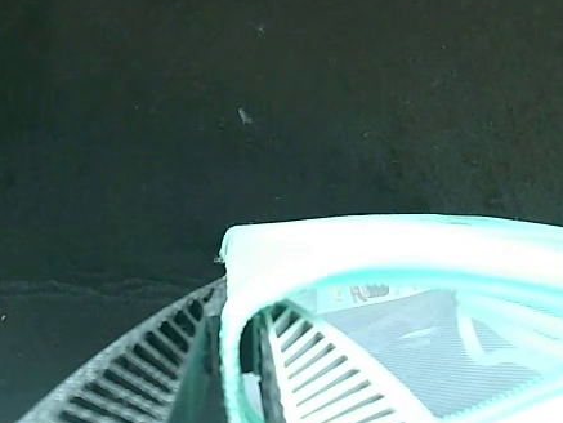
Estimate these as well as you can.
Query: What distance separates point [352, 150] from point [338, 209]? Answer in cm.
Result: 3 centimetres
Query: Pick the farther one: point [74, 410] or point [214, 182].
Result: point [214, 182]
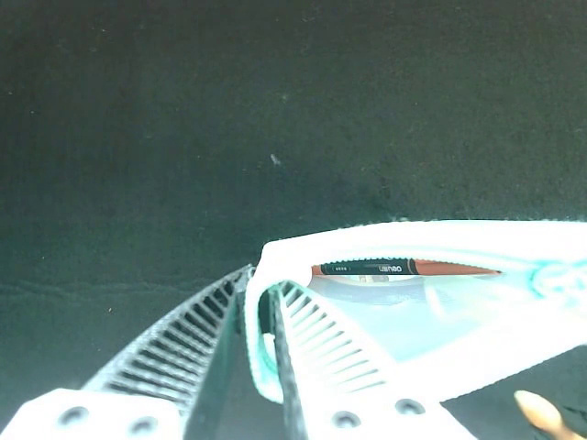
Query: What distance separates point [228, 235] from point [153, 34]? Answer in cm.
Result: 14 centimetres
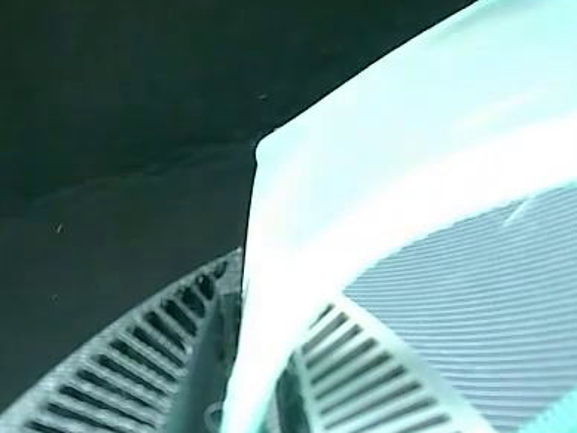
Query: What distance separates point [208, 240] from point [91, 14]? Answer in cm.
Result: 13 centimetres
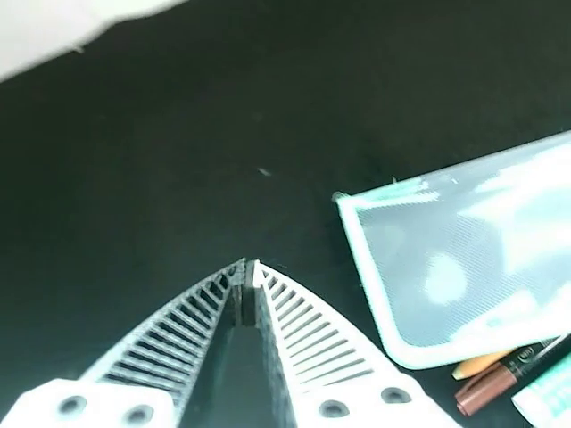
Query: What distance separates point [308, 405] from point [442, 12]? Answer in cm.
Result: 36 centimetres
